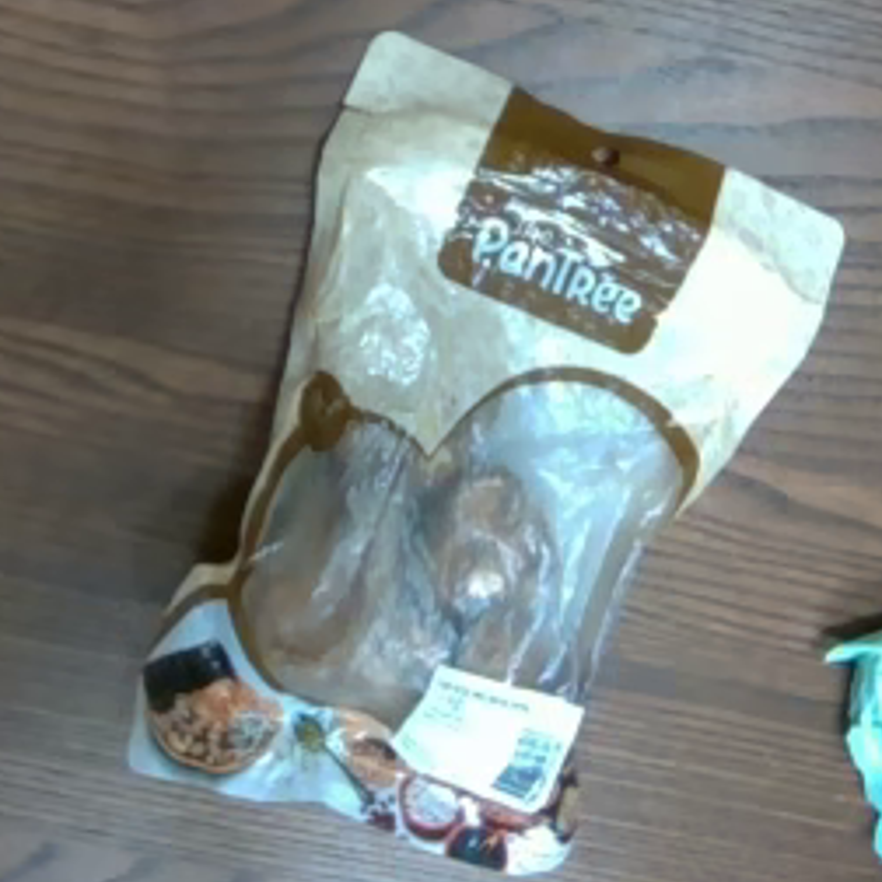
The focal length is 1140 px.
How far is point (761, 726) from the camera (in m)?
0.372
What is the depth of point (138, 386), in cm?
34.6
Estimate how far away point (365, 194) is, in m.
0.326
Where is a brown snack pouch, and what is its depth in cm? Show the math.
Location: (565, 281)
Edges: (339, 810), (611, 138)
Span in the image = √((611 - 339)² + (810 - 138)²) = 725 px
Real span ≈ 21.4 cm
Depth = focal length · real span / span in the image = 1140 · 21.4 / 725 = 33.6 cm
